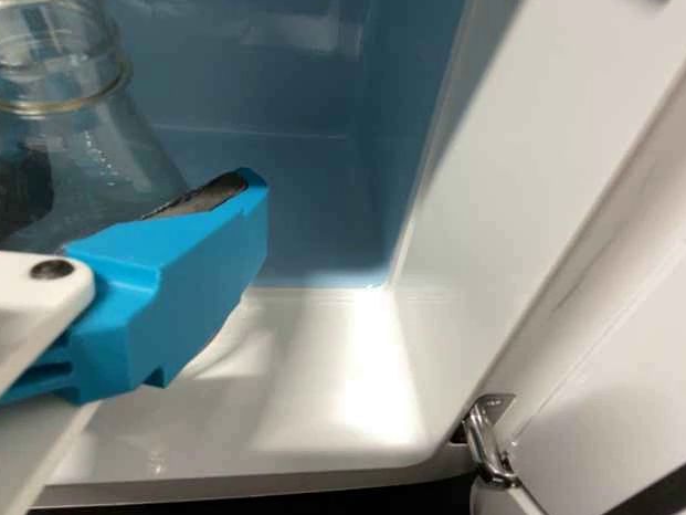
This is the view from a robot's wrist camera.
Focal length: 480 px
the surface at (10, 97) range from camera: 10.6 cm.
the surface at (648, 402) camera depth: 9.8 cm.
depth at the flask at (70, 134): 11.6 cm.
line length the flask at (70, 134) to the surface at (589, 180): 11.5 cm.
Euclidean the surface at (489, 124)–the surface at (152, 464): 15.1 cm.
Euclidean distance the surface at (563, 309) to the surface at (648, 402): 2.4 cm.
